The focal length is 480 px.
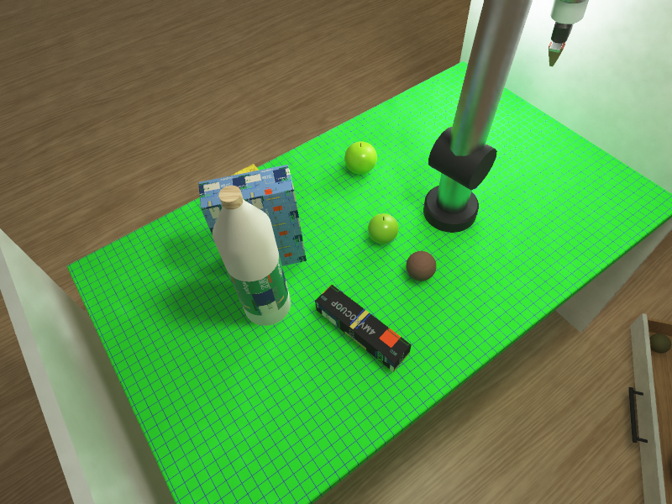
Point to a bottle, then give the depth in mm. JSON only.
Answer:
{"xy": [251, 258], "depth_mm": 696}

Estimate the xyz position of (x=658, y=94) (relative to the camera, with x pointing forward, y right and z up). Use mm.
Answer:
(924, 627, 306)

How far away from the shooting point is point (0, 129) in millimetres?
2179

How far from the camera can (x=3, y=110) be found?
2.261m

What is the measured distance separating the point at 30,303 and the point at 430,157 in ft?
2.360

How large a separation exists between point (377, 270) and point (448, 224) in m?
0.171

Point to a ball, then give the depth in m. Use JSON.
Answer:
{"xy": [421, 265], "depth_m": 0.868}

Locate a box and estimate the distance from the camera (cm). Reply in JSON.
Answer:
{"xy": [363, 328], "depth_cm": 81.8}

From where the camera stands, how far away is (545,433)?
1.314 metres

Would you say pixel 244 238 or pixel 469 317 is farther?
pixel 469 317

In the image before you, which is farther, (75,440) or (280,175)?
(280,175)

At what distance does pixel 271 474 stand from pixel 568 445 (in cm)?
94.5

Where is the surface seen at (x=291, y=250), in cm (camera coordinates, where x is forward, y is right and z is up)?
(90.9, -8.6, 0.2)

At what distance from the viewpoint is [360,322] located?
2.704ft

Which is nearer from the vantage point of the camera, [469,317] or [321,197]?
[469,317]

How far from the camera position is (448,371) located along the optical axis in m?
0.806

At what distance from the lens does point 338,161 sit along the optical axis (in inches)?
43.51

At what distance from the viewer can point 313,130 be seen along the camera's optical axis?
6.811 ft

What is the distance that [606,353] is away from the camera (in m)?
1.438

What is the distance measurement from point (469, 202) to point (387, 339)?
354mm
